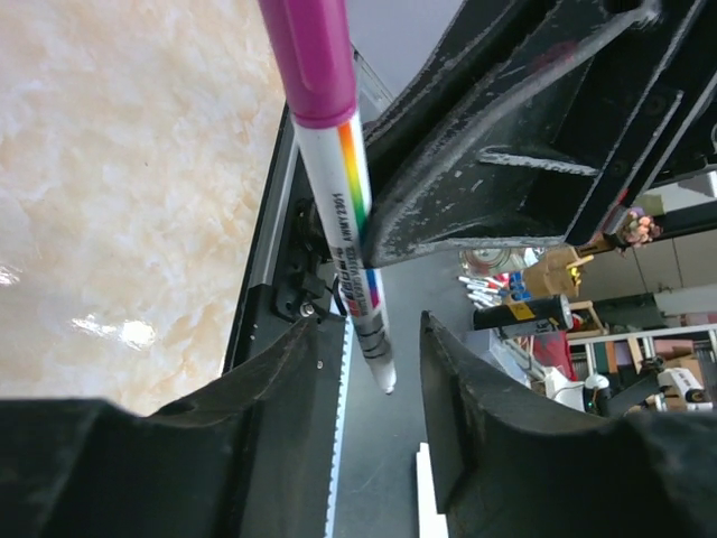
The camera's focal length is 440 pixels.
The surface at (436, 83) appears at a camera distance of 3.8 inches.
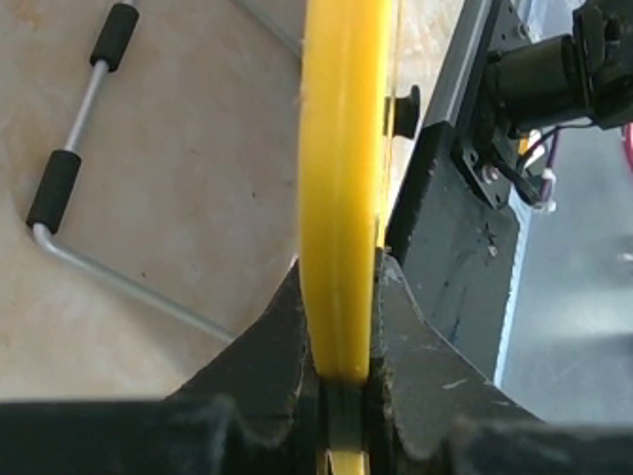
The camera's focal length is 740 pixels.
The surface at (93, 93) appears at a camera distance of 10.1 inches.
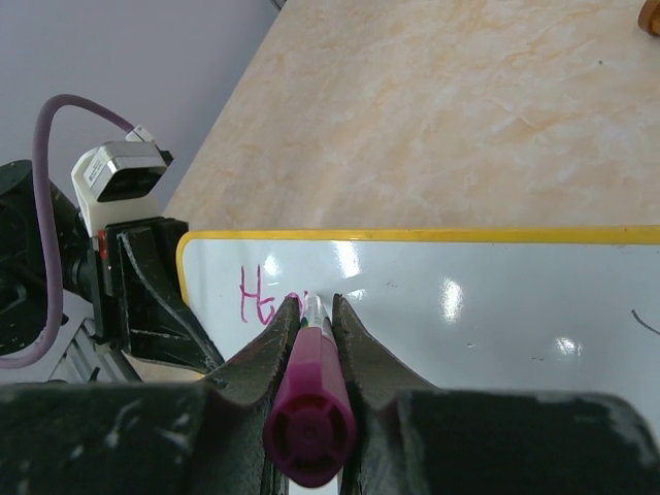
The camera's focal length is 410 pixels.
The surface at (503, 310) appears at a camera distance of 6.2 inches.
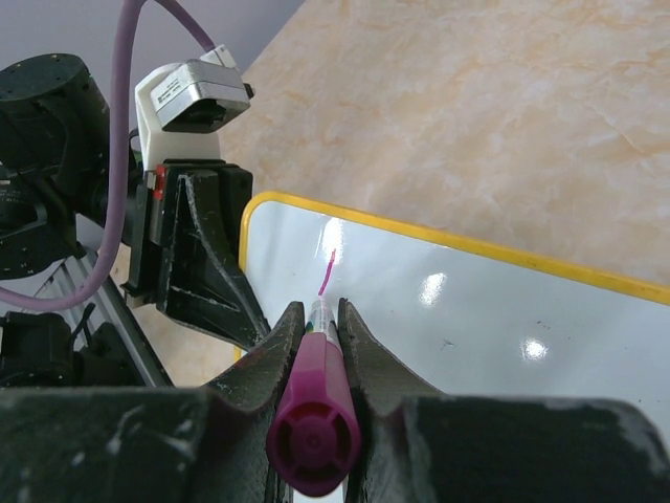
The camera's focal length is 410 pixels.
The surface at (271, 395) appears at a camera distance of 2.8 inches.
